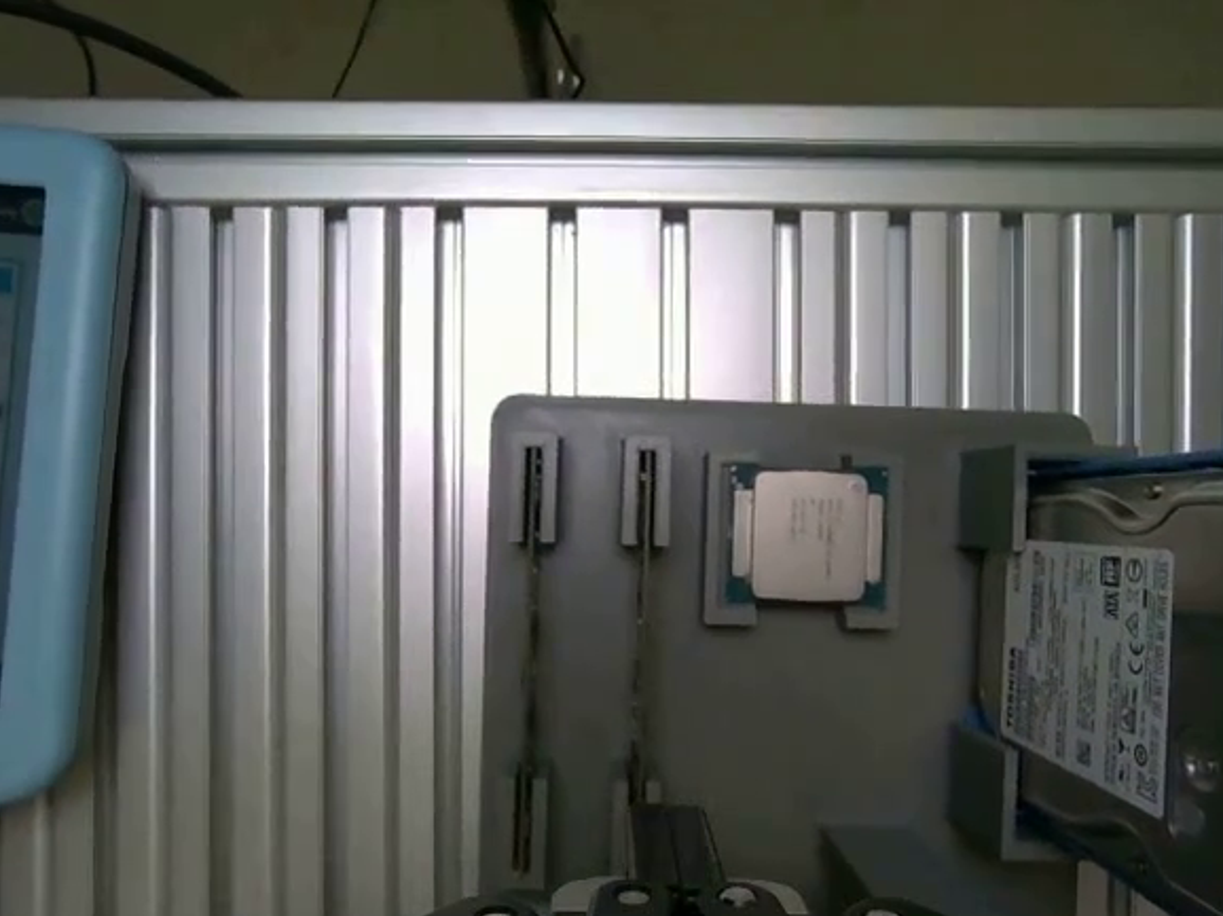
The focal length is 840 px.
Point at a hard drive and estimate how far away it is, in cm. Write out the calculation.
Position in the image: (1133, 623)
Edge pixels: (1129, 460), (1129, 883)
Apparent size = 883 − 460 = 423 px
True size ≈ 10.5 cm
Depth = focal length × true size / apparent size = 840 × 10.5 / 423 = 20.9 cm
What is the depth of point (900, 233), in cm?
29.8
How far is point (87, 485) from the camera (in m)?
0.26
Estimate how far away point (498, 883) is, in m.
0.29
